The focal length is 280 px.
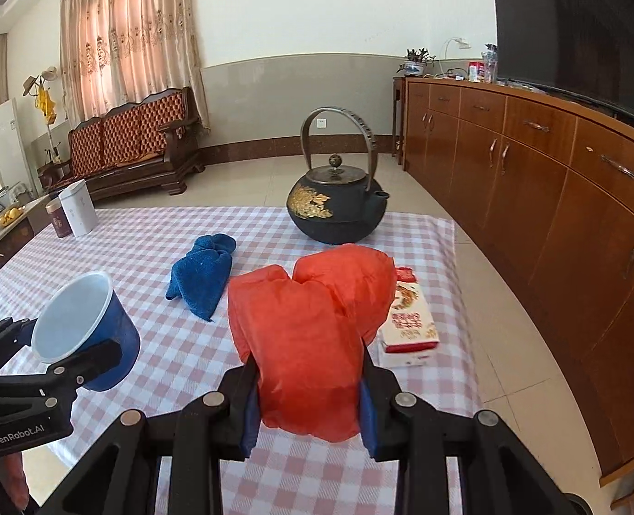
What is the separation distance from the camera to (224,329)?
0.947 feet

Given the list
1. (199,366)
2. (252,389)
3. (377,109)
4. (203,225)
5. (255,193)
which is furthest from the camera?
(377,109)

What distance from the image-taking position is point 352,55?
2007 mm

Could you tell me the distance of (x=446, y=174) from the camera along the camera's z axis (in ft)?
4.703

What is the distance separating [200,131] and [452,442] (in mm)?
2839

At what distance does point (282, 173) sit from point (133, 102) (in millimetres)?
1741

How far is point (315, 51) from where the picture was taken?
1.992 m

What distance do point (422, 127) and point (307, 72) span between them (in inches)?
46.30

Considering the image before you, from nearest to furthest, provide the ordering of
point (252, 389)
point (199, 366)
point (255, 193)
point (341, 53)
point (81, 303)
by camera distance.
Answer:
1. point (252, 389)
2. point (81, 303)
3. point (199, 366)
4. point (255, 193)
5. point (341, 53)

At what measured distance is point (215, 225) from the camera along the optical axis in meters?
0.494

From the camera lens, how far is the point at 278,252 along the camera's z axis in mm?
406

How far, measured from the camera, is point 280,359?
0.088m

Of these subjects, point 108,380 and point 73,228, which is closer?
point 108,380

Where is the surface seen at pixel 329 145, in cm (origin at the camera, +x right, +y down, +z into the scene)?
(12.6, -105.6, 250.5)

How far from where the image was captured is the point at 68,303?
0.494 ft

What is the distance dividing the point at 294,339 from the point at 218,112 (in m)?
2.727

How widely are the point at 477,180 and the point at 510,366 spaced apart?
84.4 centimetres

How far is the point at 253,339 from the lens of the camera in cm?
9.5

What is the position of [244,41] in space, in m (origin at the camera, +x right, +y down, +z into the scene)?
(-0.613, -1.922, 1.892)

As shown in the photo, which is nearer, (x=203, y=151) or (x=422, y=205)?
(x=422, y=205)

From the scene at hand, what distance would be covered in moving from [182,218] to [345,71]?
2273 millimetres

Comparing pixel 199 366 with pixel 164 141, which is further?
pixel 164 141

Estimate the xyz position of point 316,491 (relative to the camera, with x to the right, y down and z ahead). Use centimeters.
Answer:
(0.1, 16.7, 15.1)
